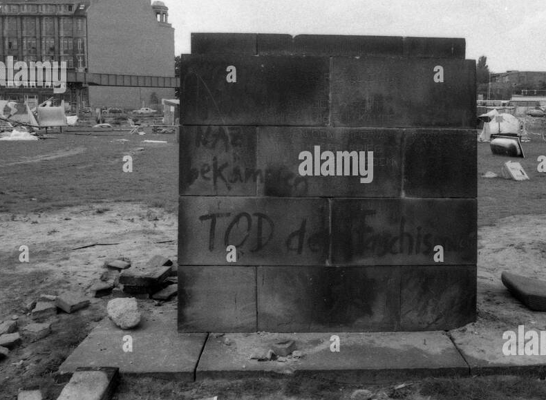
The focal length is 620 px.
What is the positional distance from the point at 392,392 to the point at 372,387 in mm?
172

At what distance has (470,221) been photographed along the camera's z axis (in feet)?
16.8

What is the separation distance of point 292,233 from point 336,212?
412 millimetres

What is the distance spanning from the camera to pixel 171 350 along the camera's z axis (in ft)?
16.3

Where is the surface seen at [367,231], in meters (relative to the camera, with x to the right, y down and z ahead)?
(0.79, 0.26, 5.16)

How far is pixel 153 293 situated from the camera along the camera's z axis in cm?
636

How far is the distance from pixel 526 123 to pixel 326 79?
37.7 meters

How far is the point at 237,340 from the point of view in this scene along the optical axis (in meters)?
5.16

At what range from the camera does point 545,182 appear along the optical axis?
1600cm

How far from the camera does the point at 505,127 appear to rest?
27796 millimetres

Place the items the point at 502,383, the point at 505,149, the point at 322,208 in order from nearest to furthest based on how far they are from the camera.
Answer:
the point at 502,383, the point at 322,208, the point at 505,149

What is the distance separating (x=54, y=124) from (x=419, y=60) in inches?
1772

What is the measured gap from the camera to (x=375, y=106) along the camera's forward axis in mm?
5112

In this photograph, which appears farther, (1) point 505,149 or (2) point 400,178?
(1) point 505,149

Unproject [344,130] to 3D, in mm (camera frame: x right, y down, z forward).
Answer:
(591, -571, 5112)

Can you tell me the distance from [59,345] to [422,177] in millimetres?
3286

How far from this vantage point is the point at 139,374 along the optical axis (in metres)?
4.60

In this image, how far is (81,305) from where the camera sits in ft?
20.1

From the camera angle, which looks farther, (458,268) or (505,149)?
(505,149)

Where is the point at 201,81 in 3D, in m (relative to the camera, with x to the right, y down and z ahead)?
(-0.57, -0.97, 5.15)

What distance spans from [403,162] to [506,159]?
2005 cm

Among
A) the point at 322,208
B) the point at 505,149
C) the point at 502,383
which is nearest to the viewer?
the point at 502,383

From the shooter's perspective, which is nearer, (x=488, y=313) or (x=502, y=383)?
(x=502, y=383)
